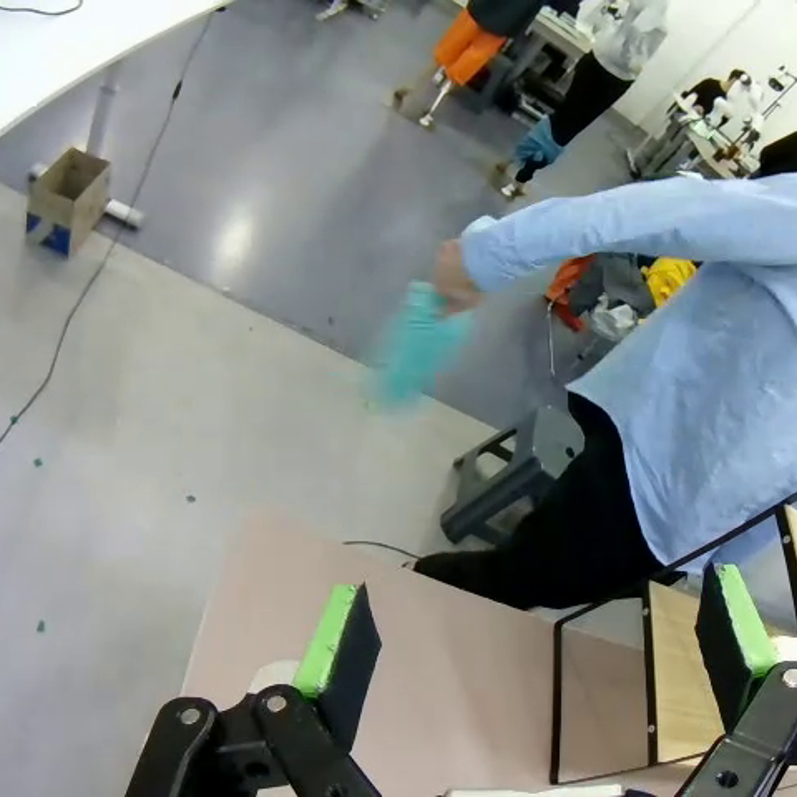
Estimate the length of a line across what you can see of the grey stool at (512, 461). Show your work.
True size ≈ 51.3 cm
Edges: (447, 537), (558, 410)
Apparent size = √((558 - 447)² + (537 - 410)²) = 169 px
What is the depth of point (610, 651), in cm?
74.3
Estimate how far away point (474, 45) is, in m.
3.152
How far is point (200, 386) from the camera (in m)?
1.623
